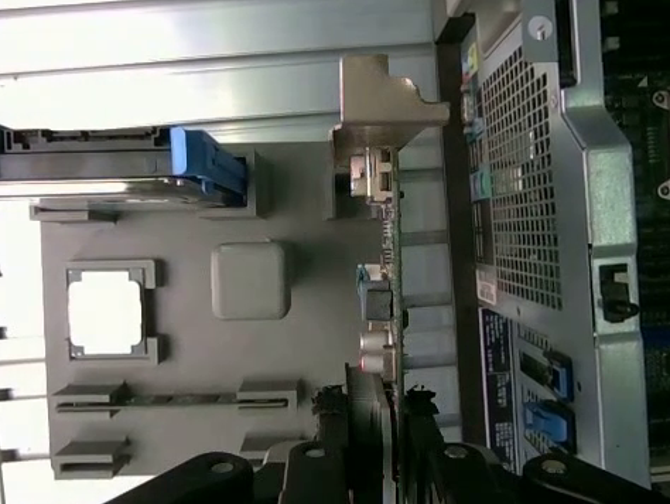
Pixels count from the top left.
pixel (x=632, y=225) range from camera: 19 cm.
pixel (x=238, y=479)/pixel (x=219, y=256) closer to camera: Pixel (x=238, y=479).
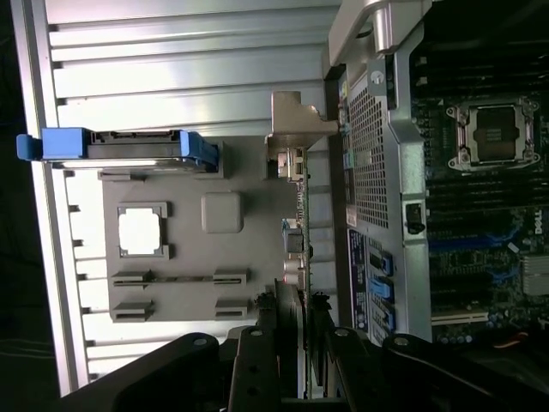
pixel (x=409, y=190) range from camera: 22 cm.
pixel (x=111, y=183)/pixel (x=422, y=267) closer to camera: Pixel (x=422, y=267).
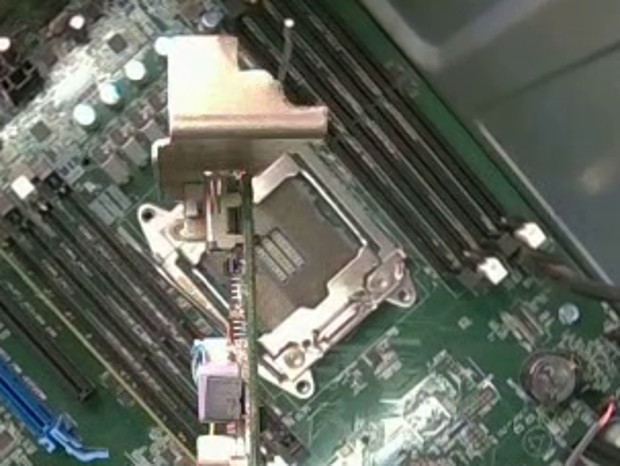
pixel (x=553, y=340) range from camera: 35 cm.
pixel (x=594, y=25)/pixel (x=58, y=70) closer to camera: Pixel (x=594, y=25).
